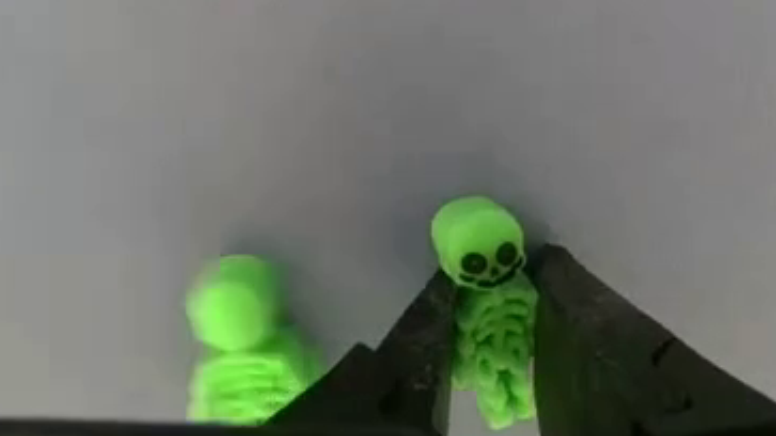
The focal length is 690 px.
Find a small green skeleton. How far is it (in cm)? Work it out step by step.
Location: (479, 234)
Edge pixels: (474, 198), (508, 426)
Apparent size = sqrt((508 - 474)^2 + (426 - 198)^2) = 231 px
Real size: about 3.5 cm
Depth = focal length * real size / apparent size = 690 * 3.5 / 231 = 10.5 cm
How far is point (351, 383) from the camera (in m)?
0.07
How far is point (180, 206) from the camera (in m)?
0.11
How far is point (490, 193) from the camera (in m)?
0.11
